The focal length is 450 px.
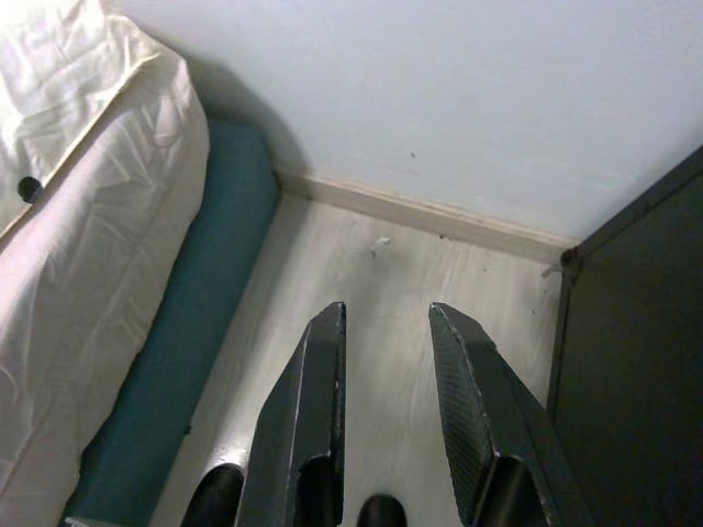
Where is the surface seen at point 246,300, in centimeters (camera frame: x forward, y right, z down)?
(73.2, -17.9, 7.2)

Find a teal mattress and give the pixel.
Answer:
[181,363]

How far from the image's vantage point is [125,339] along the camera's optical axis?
0.47 metres

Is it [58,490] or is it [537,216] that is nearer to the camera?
[58,490]

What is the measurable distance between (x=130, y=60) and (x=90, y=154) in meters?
0.10

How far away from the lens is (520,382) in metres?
0.08

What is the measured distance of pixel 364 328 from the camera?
0.71 metres

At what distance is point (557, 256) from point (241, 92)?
52.7 cm

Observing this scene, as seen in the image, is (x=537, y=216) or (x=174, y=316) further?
(x=537, y=216)

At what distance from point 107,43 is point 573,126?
0.46 metres

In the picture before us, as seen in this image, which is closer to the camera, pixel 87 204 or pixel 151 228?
pixel 87 204

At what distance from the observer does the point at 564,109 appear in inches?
17.61

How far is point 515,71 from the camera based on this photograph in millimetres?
424

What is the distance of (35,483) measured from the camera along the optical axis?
402 millimetres

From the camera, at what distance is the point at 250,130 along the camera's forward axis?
0.62 m

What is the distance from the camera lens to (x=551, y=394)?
23.87 inches

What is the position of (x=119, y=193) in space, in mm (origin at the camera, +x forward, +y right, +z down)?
(415, -222, -59)

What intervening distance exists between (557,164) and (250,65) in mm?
381
